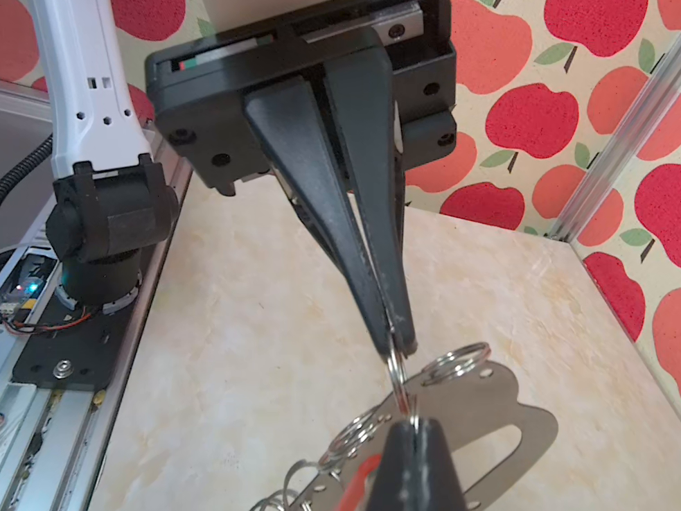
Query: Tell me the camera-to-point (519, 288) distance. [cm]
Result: 73.6
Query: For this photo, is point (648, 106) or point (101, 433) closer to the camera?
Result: point (101, 433)
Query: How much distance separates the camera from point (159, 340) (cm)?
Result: 50.4
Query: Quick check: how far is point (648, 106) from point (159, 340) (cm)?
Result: 83.1
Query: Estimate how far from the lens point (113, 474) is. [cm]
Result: 41.7
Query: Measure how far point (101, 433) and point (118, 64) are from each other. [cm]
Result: 28.3
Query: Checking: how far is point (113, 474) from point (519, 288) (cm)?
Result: 57.1
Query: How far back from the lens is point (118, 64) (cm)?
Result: 40.7
